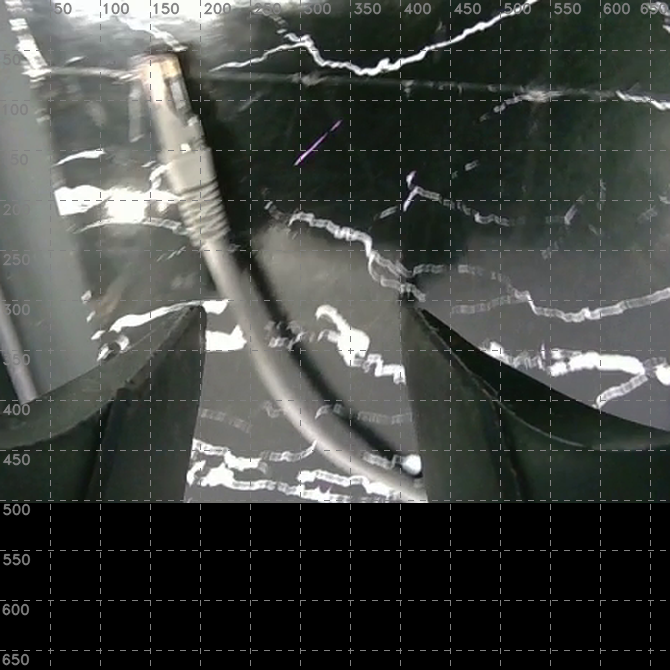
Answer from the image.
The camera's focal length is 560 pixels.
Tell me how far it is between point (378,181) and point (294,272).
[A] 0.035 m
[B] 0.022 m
[A] 0.035 m

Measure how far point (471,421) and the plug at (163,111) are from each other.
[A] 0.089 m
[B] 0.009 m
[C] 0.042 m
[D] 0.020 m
[A] 0.089 m

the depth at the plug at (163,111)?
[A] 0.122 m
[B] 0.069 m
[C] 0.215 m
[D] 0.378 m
[A] 0.122 m

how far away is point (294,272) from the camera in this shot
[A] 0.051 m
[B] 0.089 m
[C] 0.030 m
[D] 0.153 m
[D] 0.153 m

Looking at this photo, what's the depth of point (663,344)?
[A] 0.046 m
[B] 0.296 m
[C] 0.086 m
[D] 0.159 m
[D] 0.159 m

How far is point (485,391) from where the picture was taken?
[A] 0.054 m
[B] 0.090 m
[B] 0.090 m

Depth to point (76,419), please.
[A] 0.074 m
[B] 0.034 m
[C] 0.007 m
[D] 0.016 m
[A] 0.074 m

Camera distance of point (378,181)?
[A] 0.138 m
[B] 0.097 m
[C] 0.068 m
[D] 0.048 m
[A] 0.138 m

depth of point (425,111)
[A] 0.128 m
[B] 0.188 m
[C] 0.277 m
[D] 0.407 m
[A] 0.128 m

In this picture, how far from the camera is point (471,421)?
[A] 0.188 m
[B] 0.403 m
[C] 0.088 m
[C] 0.088 m

